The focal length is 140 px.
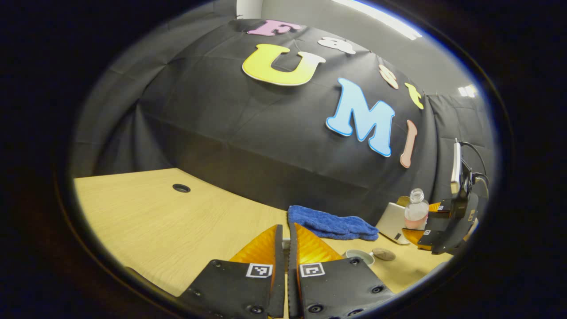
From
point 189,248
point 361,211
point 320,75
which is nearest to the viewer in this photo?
point 189,248

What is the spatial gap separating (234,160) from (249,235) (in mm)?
312

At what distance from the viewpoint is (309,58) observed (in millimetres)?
504

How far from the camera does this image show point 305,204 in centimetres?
53.0

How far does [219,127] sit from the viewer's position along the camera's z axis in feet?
1.527

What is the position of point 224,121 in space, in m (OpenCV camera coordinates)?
(-0.216, -0.173, 0.466)

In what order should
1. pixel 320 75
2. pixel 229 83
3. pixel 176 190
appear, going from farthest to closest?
pixel 320 75, pixel 229 83, pixel 176 190

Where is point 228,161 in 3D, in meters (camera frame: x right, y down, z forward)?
(-0.199, -0.009, 0.486)

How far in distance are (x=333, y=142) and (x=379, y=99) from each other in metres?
0.427

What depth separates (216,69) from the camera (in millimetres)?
434

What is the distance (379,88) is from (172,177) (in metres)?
1.083

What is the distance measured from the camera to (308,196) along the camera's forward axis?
1.730 ft

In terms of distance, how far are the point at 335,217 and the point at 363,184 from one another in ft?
0.687

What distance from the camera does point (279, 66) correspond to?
1.593 ft

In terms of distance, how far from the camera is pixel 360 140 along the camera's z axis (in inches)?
20.96

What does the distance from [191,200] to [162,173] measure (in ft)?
0.670

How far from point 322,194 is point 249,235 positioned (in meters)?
0.355

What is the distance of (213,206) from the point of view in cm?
33.3

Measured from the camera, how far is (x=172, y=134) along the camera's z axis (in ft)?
1.444

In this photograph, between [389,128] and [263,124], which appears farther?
[389,128]

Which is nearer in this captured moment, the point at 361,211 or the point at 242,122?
the point at 242,122

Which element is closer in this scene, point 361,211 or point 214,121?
point 214,121

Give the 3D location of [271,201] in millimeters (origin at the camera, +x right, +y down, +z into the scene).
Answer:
(-46, 164, 518)
